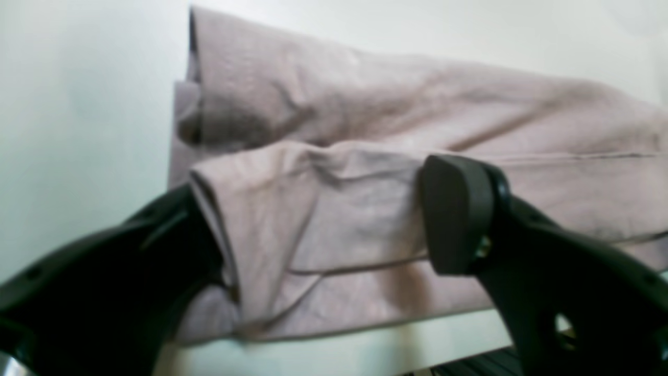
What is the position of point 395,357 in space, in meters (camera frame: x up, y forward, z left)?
(-0.083, 0.141, -0.028)

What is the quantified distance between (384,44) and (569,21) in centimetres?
14.7

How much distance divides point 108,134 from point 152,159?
1.6 centimetres

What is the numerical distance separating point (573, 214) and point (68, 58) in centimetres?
23.2

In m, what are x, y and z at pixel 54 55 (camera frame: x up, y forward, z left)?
(0.047, 0.096, 0.099)

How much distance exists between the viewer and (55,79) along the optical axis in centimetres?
9.6

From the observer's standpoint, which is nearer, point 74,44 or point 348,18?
point 74,44

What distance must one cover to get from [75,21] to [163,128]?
45 mm

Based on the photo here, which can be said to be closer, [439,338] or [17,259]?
[17,259]

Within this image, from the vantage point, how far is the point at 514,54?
17.2 cm

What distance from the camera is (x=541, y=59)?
0.593 feet

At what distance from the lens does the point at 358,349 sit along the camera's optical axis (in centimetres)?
13.4

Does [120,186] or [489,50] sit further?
[489,50]

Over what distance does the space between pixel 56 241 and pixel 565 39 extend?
0.293 metres

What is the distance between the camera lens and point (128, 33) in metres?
0.103

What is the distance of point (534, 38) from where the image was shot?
17.8 cm

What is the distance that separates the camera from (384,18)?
0.142 meters

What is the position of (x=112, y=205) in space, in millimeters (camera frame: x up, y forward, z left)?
(-5, 104, 84)

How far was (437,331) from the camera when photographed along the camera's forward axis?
0.488 ft

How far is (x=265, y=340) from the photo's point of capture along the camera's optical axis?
0.388ft

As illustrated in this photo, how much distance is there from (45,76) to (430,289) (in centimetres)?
17.8
